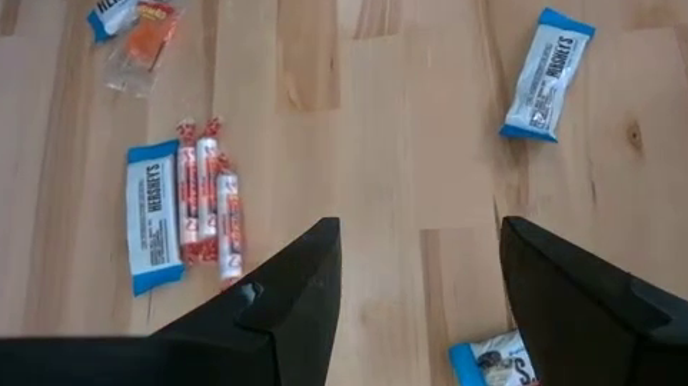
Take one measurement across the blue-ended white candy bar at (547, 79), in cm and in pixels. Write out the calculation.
Real span: about 2.7 cm
Edge pixels: (522, 70), (568, 86)
Span in the image = sqrt((568 - 522)^2 + (86 - 70)^2) = 49 px
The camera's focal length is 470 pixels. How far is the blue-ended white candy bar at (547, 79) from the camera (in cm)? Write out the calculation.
Depth = focal length * real span / span in the image = 470 * 2.7 / 49 = 25.9 cm
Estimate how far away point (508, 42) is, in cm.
29.1
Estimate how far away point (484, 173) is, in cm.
27.0
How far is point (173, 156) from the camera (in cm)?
29.6
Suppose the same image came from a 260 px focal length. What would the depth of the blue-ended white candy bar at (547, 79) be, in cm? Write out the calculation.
Depth = focal length * real span / span in the image = 260 * 2.7 / 49 = 14.3 cm
